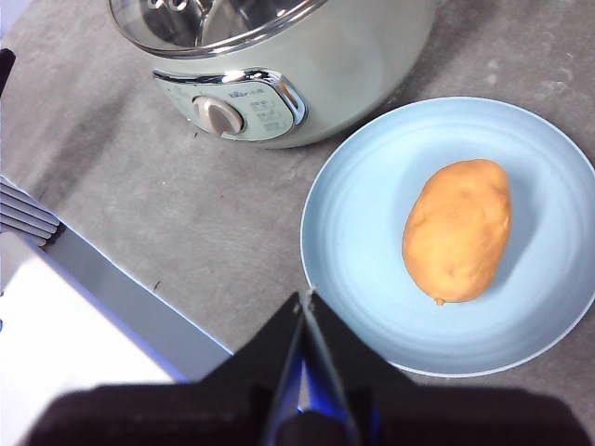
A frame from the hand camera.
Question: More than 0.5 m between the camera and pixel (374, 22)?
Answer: No.

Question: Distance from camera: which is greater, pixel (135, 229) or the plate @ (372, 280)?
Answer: Pixel (135, 229).

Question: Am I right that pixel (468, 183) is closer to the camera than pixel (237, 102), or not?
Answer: Yes.

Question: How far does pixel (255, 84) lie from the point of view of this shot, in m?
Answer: 0.278 m.

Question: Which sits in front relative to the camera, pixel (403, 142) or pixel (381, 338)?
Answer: Pixel (381, 338).

